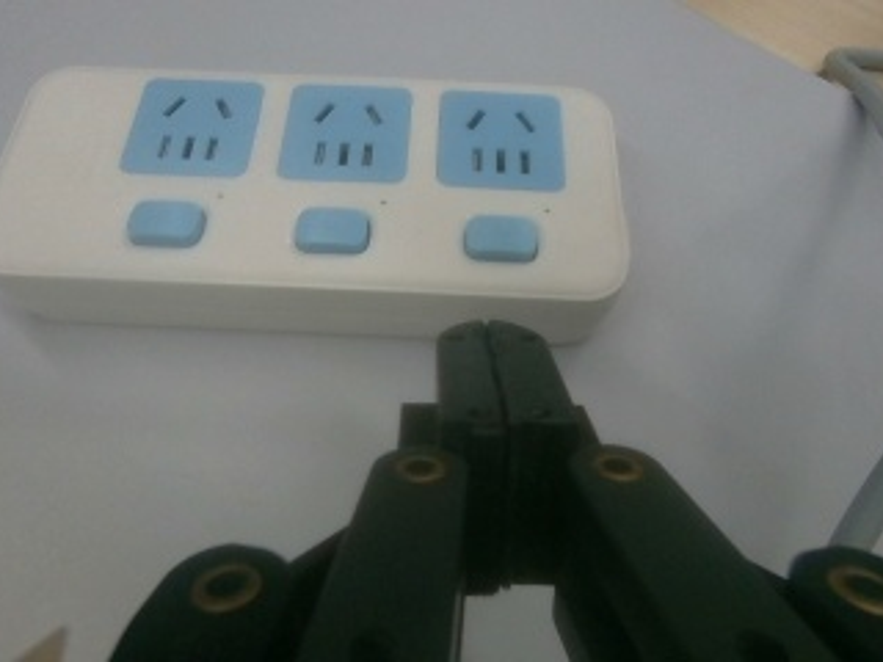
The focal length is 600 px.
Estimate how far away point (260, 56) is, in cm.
21.7
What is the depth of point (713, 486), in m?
0.156
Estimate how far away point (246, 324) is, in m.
0.164
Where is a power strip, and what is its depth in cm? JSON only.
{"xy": [304, 208], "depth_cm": 15.4}
